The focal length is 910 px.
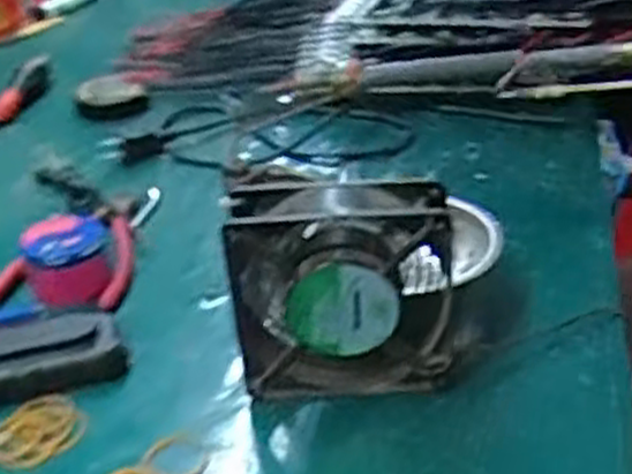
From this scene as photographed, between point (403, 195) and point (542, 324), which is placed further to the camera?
point (542, 324)

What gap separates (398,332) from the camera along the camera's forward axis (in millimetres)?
506

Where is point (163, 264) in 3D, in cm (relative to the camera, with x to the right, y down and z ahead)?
(-10.7, 2.0, 65.6)

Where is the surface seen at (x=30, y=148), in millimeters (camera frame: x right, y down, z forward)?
(-243, -76, 811)

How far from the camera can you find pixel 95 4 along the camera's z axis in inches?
44.51

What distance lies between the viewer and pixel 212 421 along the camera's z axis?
51.4 centimetres

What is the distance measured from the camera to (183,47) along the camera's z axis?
93.1 cm

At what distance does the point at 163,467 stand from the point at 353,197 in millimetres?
173

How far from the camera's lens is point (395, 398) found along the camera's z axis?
516 millimetres

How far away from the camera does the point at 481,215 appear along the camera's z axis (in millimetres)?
618

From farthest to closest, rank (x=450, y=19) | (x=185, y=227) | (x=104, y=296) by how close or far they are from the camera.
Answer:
(x=450, y=19) → (x=185, y=227) → (x=104, y=296)

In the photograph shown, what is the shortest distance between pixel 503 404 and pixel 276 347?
136 millimetres

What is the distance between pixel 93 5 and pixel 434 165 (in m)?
0.567

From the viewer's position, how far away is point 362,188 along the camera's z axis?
19.34 inches

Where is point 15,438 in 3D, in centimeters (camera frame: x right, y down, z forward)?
(-16.3, 11.0, 51.6)

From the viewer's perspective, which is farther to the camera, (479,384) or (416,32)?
(416,32)

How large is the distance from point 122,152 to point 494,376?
397 millimetres

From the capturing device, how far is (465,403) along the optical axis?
0.509m

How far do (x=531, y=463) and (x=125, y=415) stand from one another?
0.745ft

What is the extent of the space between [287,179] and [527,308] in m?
0.251

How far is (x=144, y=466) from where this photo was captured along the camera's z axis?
488mm

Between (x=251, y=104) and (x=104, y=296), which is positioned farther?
(x=251, y=104)

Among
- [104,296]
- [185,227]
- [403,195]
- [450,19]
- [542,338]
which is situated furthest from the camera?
[450,19]
